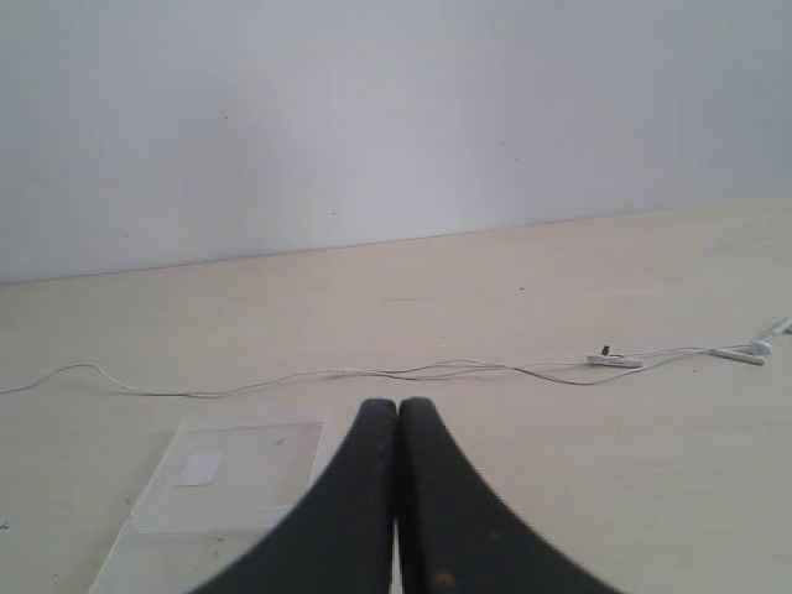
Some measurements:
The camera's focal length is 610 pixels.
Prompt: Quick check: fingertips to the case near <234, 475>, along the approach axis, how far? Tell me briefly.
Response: That'd be 232 millimeters.

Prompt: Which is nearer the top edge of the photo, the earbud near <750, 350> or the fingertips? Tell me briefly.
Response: The earbud near <750, 350> is nearer the top of the photo than the fingertips.

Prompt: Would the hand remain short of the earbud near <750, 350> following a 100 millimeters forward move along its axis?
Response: yes

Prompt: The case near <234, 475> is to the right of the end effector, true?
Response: no

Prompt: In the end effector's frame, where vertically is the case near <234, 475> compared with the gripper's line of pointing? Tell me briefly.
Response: Offset is 192 millimeters down.

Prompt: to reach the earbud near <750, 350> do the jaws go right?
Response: yes

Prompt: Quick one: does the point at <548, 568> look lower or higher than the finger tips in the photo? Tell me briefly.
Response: The point at <548, 568> is lower in the photo.

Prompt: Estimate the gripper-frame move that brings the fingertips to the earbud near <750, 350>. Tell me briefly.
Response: Go 260 millimeters right, 135 millimeters down and 296 millimeters forward.

